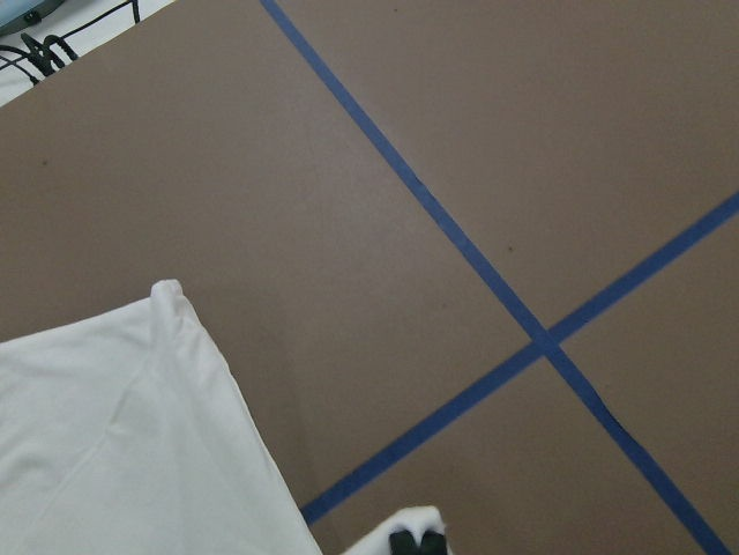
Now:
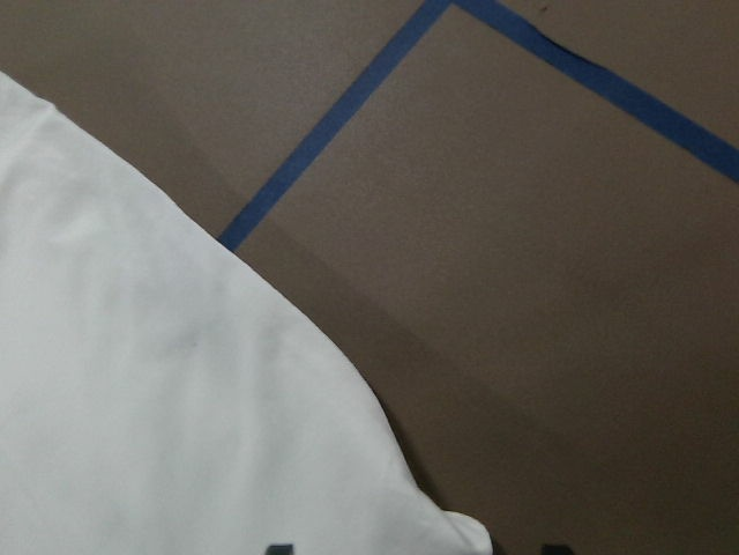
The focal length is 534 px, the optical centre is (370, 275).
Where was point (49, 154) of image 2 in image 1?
[213, 364]
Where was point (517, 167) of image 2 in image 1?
[570, 499]
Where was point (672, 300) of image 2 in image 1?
out of view
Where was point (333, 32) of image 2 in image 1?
[453, 343]
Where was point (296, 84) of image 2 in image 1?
[418, 375]
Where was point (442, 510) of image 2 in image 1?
out of view
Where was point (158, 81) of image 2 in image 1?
[311, 331]
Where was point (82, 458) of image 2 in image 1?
out of view
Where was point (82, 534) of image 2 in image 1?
out of view
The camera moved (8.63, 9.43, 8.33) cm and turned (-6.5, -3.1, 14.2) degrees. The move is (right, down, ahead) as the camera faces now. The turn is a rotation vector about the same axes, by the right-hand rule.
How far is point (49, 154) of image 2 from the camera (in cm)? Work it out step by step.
In image 1: (213, 364)
Lens distortion: small
Without the rotation = (213, 364) rotated by (6.5, 3.1, -14.2) degrees = (264, 334)
Disparity in x = 264 - 49 = 215 px
Pixels from centre = 264 - 370 = -106 px
Depth = (focal length * move right - pixels from centre * move ahead) / disparity = (534 * 8.63 - (-106) * 8.33) / 215 = (4608.42 - (-882.98)) / 215 = 5491.4 / 215 = 25.5 cm
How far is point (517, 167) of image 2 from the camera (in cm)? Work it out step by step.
In image 1: (570, 499)
Lens distortion: small
Without the rotation = (570, 499) rotated by (6.5, 3.1, -14.2) degrees = (637, 378)
Disparity in y = 378 - 167 = 211 px
Pixels from centre = 378 - 275 = 103 px
Depth = (focal length * move down - pixels from centre * move ahead) / disparity = (534 * 9.43 - 103 * 8.33) / 211 = (5035.62 - 857.99) / 211 = 4177.63 / 211 = 19.8 cm
